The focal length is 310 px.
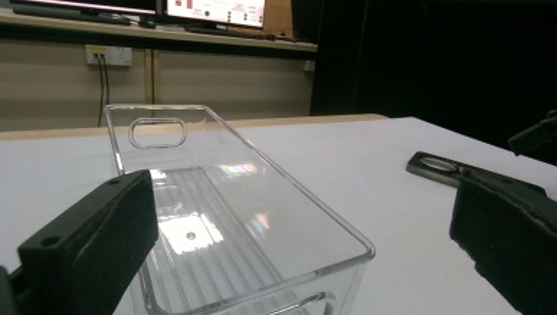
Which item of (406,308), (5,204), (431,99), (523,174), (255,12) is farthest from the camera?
(255,12)

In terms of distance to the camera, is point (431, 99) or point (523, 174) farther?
point (431, 99)

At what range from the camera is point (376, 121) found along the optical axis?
678 millimetres

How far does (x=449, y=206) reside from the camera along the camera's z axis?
1.173 ft

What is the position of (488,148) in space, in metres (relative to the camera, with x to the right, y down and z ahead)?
(0.393, -0.016, 0.588)

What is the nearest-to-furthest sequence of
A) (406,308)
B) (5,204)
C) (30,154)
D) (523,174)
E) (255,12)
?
1. (406,308)
2. (5,204)
3. (30,154)
4. (523,174)
5. (255,12)

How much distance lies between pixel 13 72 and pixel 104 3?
0.592 meters

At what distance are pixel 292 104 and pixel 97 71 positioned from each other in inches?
45.16

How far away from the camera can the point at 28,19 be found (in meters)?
1.059

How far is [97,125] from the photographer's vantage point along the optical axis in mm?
1377

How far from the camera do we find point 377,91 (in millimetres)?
1707

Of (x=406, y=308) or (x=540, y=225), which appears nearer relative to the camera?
(x=540, y=225)

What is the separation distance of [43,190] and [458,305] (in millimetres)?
358

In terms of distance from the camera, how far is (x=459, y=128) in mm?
1364

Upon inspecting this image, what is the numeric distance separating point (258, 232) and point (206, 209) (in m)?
0.062

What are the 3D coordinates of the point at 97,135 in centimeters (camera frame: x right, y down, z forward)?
(-26.2, -3.1, 44.3)

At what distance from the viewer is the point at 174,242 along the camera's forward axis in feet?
0.791

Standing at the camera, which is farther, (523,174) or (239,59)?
(239,59)

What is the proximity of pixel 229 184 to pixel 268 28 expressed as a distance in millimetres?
2190

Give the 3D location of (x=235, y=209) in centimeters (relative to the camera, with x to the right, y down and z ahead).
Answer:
(-4.0, 4.7, 28.4)

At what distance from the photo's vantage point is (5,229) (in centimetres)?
23.2

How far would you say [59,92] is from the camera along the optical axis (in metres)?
1.246

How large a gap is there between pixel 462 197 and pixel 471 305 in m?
0.185
